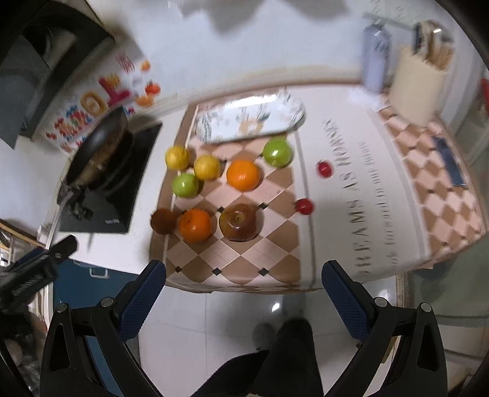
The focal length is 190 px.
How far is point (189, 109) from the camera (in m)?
0.554
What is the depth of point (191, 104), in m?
0.563
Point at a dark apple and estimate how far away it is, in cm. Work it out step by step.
Position in the image: (238, 222)
Opposite edges: (218, 222), (257, 222)
Size in the image = 257 − 218 = 39 px
Real size ≈ 6.1 cm
Depth = focal length × real size / size in the image = 190 × 6.1 / 39 = 29.7 cm
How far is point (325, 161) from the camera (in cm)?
34.9
